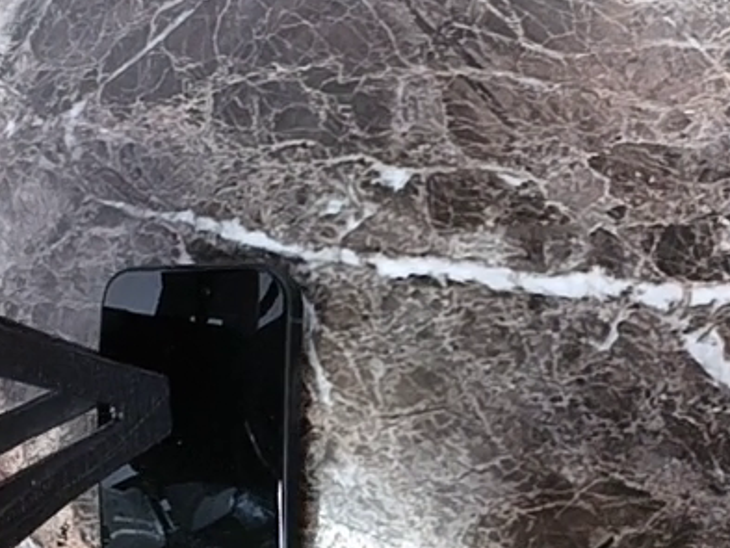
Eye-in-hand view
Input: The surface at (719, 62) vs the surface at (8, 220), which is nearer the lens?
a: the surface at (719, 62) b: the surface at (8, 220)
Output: a
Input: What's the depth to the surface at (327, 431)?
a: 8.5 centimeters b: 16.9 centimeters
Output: b
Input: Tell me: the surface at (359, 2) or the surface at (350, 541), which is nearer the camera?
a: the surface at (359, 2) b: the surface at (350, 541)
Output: b
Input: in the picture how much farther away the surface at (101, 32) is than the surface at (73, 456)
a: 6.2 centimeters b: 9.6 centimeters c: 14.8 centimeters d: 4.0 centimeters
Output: b
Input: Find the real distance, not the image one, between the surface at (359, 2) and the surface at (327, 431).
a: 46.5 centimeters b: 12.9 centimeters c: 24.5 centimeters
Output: b
